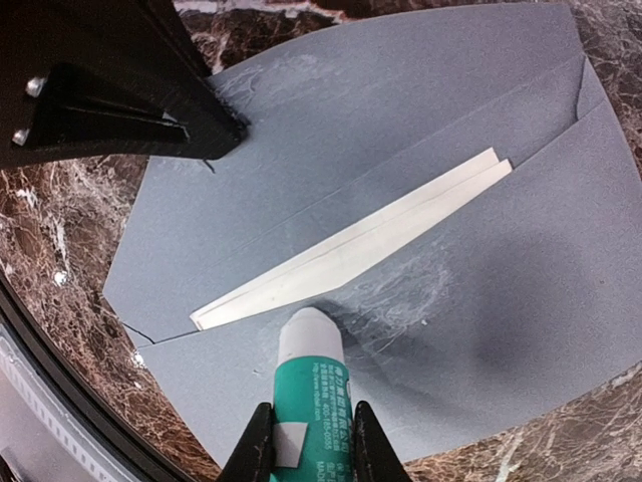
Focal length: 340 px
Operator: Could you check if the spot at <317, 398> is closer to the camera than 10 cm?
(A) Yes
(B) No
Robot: (A) Yes
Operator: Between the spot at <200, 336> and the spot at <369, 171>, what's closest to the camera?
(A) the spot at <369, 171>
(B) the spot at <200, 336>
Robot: (A) the spot at <369, 171>
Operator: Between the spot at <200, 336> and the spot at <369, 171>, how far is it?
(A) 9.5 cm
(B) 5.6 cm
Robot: (A) 9.5 cm
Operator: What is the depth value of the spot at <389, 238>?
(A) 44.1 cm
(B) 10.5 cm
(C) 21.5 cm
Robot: (B) 10.5 cm
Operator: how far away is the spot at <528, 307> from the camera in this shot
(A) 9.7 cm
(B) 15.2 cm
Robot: (A) 9.7 cm
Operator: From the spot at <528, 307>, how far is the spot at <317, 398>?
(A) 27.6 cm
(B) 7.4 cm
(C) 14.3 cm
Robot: (B) 7.4 cm
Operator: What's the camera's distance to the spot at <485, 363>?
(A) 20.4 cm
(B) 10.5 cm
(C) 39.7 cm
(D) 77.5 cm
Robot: (B) 10.5 cm
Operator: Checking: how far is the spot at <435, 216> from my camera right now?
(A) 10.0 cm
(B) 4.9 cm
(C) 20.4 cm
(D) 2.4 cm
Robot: (A) 10.0 cm
